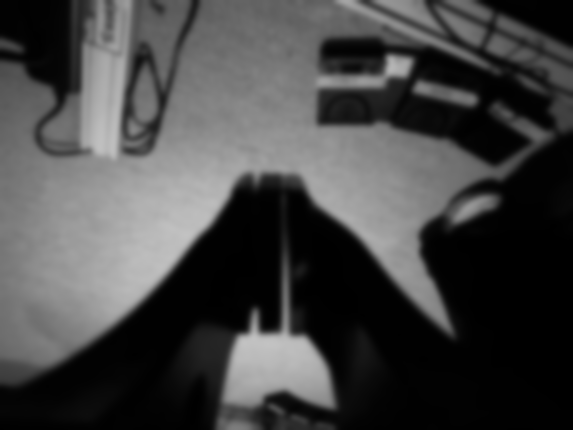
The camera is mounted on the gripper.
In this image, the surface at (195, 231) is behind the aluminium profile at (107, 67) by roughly 31 centimetres.
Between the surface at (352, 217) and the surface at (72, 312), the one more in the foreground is the surface at (352, 217).
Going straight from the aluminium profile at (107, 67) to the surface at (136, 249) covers 47 centimetres.
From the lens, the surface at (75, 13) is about 46 centimetres away.
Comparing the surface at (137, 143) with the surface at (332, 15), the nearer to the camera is the surface at (332, 15).
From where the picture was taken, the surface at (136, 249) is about 87 centimetres away.
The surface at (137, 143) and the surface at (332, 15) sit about 39 centimetres from each other.
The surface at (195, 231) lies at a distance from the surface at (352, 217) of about 34 centimetres.
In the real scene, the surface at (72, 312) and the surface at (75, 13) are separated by 91 centimetres, point to point.
